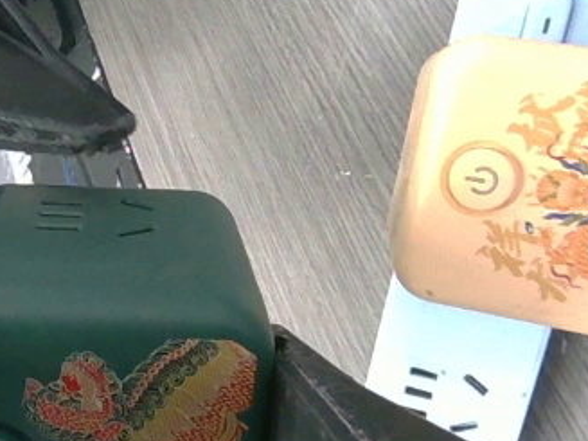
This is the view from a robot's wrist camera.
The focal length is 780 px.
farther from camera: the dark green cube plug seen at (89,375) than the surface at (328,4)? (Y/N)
N

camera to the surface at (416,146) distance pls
17.6 cm

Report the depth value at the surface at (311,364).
11.8 cm

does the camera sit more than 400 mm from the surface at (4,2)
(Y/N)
N

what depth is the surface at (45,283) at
11.3 cm

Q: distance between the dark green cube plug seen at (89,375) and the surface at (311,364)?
3.3 cm

